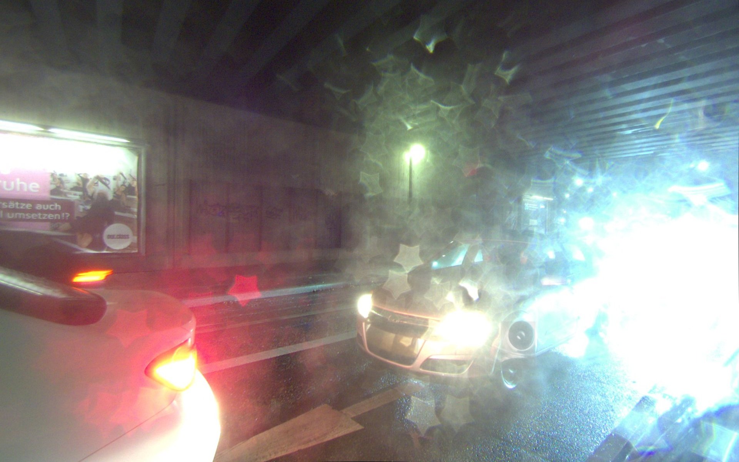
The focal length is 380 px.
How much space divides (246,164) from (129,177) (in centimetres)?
316

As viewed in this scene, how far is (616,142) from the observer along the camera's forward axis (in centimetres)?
1712

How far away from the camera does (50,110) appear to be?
8528mm

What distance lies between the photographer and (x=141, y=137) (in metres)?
9.71

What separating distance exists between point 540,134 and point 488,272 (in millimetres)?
13732

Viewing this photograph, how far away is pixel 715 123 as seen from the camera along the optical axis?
13730 millimetres

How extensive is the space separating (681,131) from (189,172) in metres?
18.2

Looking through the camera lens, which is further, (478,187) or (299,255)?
(478,187)

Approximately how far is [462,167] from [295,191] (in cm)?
993

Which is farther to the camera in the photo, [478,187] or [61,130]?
[478,187]

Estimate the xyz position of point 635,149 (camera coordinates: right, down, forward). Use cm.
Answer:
(1344, -366, 1898)

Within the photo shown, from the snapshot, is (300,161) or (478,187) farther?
(478,187)

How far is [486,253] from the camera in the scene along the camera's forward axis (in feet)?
17.1

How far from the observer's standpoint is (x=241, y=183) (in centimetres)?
1151

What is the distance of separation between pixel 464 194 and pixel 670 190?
7703cm

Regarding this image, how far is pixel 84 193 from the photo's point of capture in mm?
8856

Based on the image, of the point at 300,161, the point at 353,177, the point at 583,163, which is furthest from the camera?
the point at 583,163

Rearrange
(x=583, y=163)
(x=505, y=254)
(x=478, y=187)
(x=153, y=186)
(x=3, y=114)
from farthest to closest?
1. (x=583, y=163)
2. (x=478, y=187)
3. (x=153, y=186)
4. (x=3, y=114)
5. (x=505, y=254)

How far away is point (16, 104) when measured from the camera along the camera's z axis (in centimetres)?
814

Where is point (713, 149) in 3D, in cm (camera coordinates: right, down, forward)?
(1668, -356, 1828)

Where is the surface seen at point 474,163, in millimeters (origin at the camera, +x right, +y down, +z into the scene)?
(5763, -3174, 20049)

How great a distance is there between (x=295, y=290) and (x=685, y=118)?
1449cm

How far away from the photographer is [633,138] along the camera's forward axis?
16364 mm
